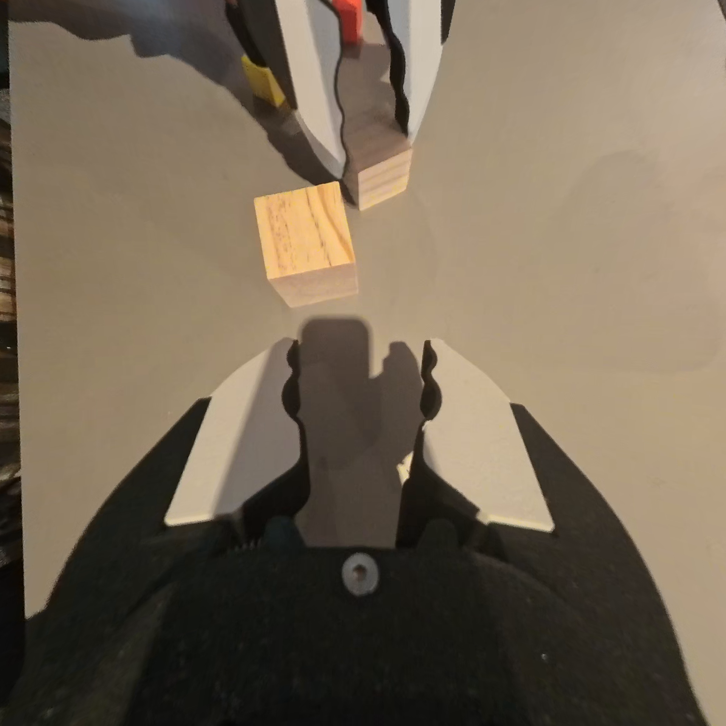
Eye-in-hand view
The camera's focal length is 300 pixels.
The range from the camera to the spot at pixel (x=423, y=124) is 238 mm.
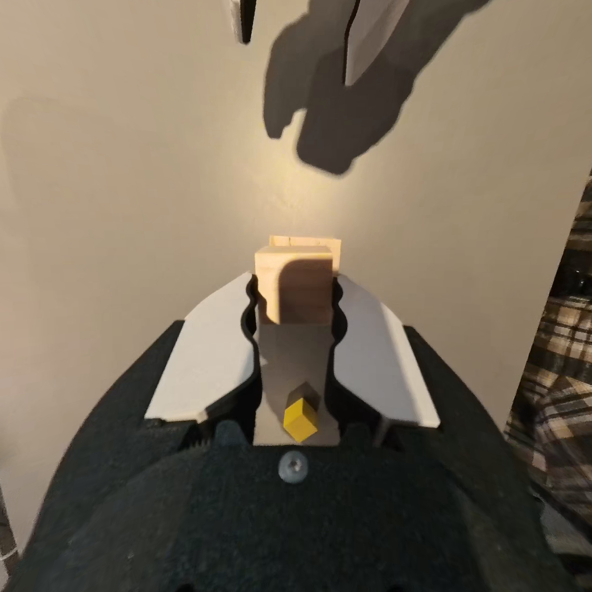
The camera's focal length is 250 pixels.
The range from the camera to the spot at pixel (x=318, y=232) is 220 mm.
